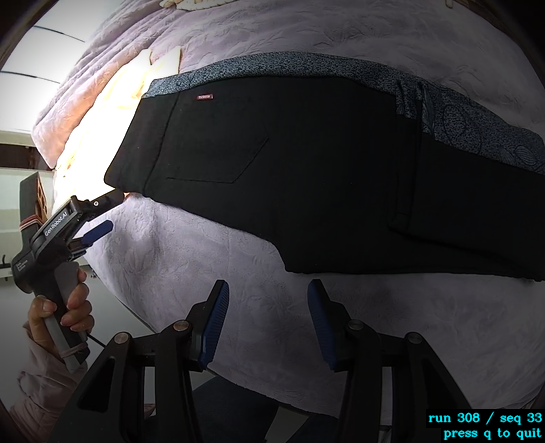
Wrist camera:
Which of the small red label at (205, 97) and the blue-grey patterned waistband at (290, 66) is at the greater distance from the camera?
small red label
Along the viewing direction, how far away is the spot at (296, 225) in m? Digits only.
0.168
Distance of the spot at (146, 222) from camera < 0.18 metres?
no
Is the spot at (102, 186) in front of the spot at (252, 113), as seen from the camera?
no
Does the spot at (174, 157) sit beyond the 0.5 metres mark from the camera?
no
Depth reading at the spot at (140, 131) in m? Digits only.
0.242
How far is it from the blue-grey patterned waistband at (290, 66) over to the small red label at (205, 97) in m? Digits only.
0.103
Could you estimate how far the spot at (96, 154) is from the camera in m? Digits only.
0.296
